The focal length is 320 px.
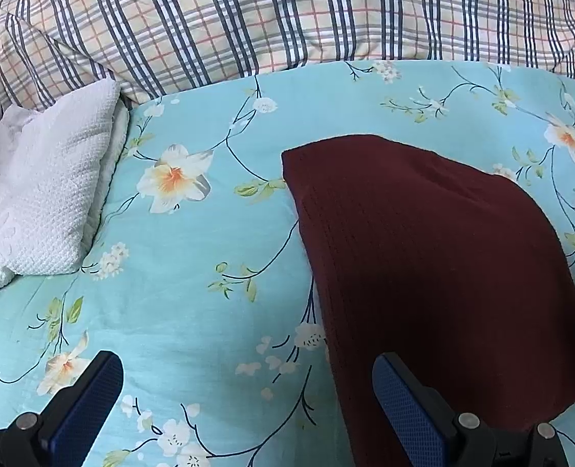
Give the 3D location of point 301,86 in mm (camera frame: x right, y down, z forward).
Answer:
(25, -211, 418)

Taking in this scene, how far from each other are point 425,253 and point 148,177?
0.322 metres

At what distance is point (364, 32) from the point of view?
1.303 feet

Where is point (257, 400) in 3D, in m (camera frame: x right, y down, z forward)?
(-0.018, 0.113, 0.193)

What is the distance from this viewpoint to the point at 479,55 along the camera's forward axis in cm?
40.6

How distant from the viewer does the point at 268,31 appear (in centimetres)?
39.8

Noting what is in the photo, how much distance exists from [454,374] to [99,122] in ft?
1.578

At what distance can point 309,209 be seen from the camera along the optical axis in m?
0.226

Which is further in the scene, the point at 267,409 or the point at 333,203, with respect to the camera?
the point at 333,203

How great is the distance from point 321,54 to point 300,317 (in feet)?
1.258

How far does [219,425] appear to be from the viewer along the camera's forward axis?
18.2cm

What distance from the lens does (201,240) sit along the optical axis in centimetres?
29.5

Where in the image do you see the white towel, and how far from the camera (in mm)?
(34, 202), 273 mm

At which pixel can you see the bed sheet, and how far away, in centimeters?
(177, 310), 24.5 centimeters

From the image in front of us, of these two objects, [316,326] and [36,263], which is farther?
[36,263]

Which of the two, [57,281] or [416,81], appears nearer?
[57,281]

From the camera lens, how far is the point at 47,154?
12.70 inches

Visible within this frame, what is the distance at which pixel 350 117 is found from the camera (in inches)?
15.03

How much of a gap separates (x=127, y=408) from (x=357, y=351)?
17.5cm
